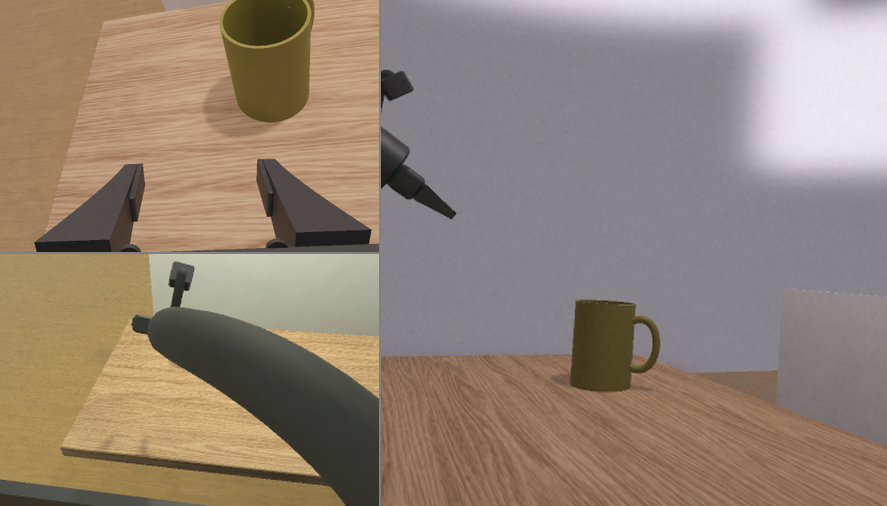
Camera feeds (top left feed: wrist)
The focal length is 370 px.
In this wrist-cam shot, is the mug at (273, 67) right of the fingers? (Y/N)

Y.

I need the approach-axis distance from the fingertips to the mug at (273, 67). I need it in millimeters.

194 millimeters.

